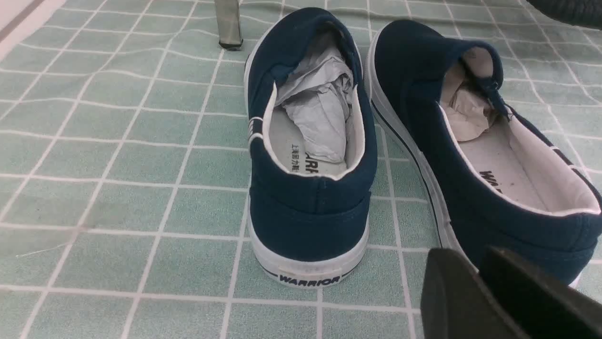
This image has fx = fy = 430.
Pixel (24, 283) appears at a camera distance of 9.4 inches.
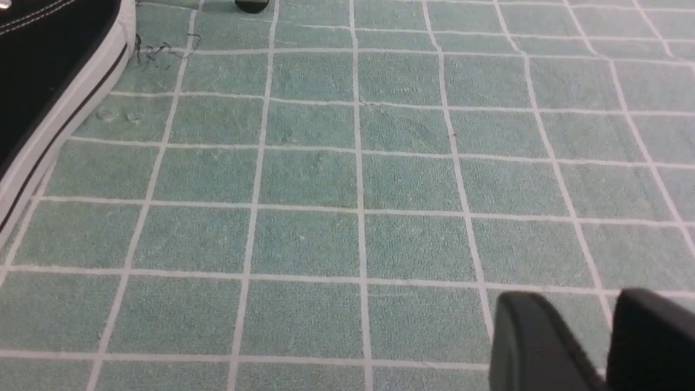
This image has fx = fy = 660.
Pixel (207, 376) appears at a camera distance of 9.7 inches.
